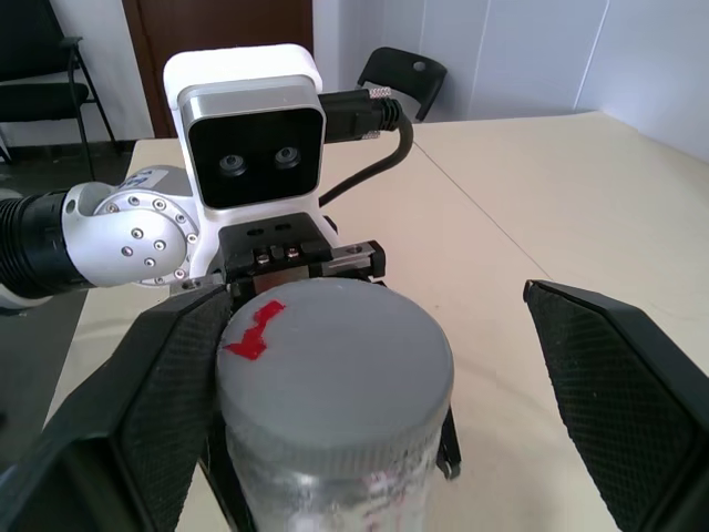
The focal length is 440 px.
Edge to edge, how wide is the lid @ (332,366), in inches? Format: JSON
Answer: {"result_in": 1.7}
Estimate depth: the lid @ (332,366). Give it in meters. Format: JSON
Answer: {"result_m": 0.082}
